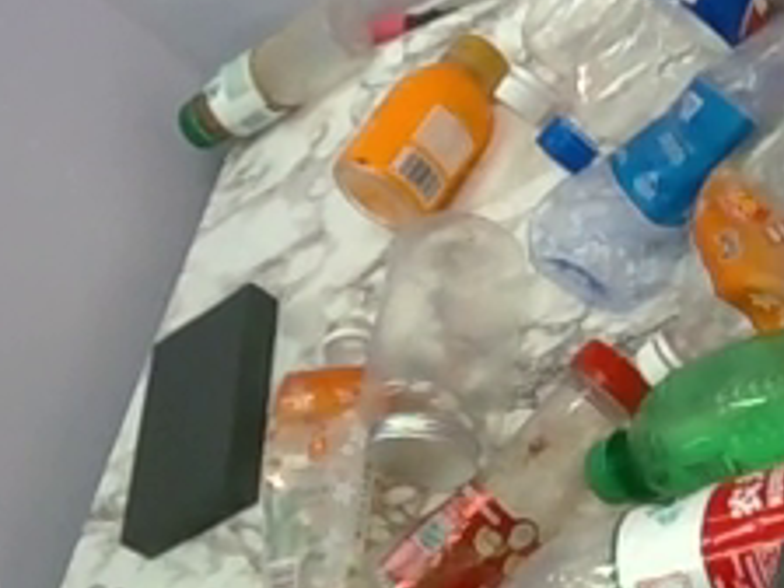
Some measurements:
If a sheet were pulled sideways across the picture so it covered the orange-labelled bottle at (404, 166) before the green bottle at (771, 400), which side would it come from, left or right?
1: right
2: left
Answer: 2: left
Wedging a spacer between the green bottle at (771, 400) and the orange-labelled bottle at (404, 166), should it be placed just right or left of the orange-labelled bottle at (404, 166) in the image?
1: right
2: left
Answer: 1: right
